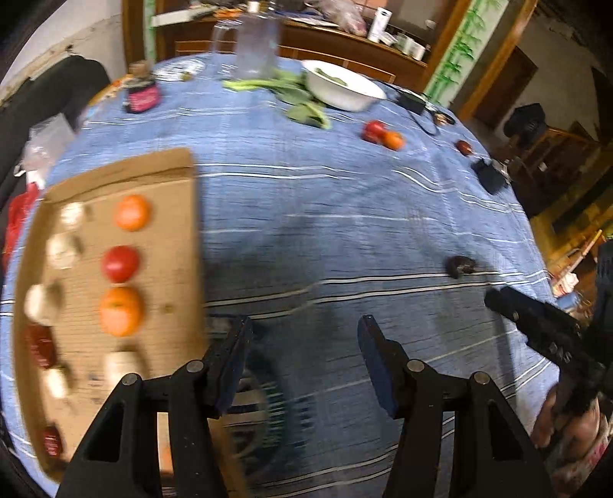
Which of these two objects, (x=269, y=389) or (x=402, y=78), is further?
(x=402, y=78)

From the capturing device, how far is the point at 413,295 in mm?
211

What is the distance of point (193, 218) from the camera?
196 millimetres

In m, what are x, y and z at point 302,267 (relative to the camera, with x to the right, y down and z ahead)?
(-0.003, 0.008, 0.199)

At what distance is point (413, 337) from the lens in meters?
0.19

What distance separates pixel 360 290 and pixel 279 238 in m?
0.09

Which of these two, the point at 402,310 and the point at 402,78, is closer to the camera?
the point at 402,310

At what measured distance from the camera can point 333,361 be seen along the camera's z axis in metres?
0.17

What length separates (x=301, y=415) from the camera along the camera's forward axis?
14.4cm

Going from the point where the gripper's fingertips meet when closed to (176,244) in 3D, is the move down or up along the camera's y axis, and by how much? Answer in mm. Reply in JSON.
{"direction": "up", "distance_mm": 46}

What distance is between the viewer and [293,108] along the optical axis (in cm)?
31.3

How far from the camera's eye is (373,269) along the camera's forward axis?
8.41 inches

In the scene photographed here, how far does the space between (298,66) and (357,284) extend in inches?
20.14

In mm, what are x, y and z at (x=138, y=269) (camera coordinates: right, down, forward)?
(-138, 9, 160)

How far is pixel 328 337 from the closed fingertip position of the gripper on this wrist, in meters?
0.06

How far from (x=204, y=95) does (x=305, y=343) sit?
15.74 inches

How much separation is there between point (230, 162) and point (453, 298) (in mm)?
290

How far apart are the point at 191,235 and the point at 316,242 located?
112 mm

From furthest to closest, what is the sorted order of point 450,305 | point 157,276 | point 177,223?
point 450,305, point 177,223, point 157,276

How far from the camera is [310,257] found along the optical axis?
0.20 m

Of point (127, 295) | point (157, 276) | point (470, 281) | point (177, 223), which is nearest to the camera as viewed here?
point (127, 295)

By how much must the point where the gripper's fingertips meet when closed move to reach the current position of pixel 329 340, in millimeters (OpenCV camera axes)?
(19, 30, 44)

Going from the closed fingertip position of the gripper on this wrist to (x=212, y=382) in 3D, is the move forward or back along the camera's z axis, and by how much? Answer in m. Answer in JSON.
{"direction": "back", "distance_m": 0.062}

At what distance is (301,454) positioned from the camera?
0.13 m

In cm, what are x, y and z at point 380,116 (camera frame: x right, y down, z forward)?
(14.0, -26.6, 36.8)

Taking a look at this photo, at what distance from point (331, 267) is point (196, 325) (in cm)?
12.2

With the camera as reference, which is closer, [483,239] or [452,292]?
[452,292]
